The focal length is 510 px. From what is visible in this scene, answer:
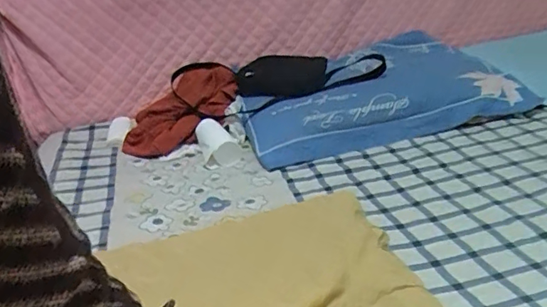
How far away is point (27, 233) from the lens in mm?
232

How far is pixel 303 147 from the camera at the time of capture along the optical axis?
1.126m

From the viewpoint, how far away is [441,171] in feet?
3.489

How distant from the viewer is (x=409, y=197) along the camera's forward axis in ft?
3.215

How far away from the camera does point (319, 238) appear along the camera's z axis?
30.25 inches

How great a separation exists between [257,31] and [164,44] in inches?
10.51

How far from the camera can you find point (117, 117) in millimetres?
1360

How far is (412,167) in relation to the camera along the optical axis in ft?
3.554

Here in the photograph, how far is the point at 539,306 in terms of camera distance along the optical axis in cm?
67.7

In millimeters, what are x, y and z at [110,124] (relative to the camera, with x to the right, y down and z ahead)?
(-436, -76, 1351)

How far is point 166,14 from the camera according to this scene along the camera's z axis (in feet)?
4.663

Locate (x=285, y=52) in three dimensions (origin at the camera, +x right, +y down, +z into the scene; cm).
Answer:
(3.4, -28.5, 142.2)

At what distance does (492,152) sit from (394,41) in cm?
56.8

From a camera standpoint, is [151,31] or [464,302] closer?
[464,302]

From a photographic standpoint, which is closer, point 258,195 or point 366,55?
point 258,195

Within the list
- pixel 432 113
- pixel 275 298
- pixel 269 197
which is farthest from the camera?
pixel 432 113

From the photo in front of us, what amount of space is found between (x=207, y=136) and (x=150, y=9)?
0.416 metres

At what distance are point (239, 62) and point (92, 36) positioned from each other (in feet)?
1.320

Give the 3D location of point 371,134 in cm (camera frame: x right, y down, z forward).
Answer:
(22.8, -4.4, 117.5)

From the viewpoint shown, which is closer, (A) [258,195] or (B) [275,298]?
(B) [275,298]

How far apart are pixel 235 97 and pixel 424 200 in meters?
0.582

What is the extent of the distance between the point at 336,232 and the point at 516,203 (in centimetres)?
38.8

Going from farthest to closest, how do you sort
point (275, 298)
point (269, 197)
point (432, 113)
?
point (432, 113) → point (269, 197) → point (275, 298)
